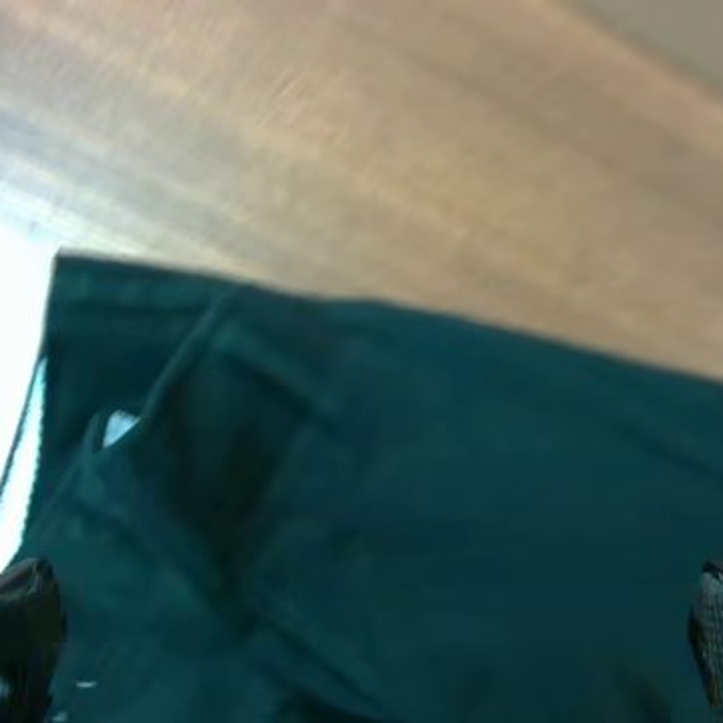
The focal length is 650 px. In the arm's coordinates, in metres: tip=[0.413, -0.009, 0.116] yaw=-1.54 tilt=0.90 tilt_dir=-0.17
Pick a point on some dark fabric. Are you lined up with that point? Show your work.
Dark fabric: at (396, 523)
Spot straight below the gripper: (275, 623)
Gap right in the picture ~ 0.041 m
Gap up in the picture ~ 0.035 m
Picture right, in the arm's axes = (cos(yaw), sin(yaw)) = (cos(-1.54), sin(-1.54)) = (0.031, -1.000)
Picture up, in the arm's axes = (-sin(yaw), cos(yaw)) = (1.000, 0.031)
Move = gap right * picture right + gap up * picture up = 0.041 * (0.031, -1.000) + 0.035 * (1.000, 0.031) = (0.036, -0.040) m
Goal = tip + move = (0.413, -0.009) + (0.036, -0.040) = (0.449, -0.049) m
Length of the move = sqrt(0.036**2 + (-0.040)**2) = 0.054 m
Lined up (within 0.02 m)? 0.054 >= 0.02, so no
